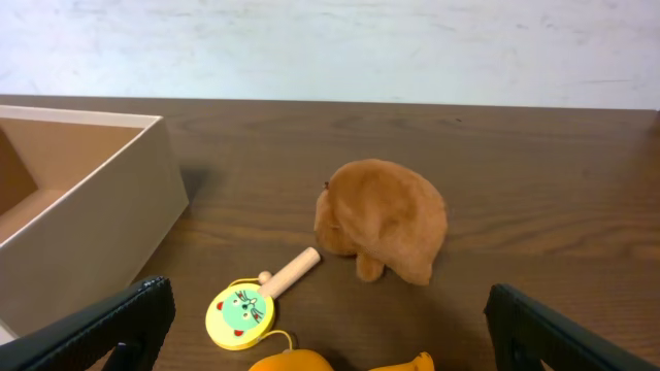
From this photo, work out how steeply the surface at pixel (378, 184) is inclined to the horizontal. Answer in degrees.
Roughly 31°.
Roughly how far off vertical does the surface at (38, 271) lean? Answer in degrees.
Roughly 1°.
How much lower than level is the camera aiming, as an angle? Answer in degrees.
Roughly 36°.
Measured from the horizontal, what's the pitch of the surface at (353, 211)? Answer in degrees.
Roughly 61°.
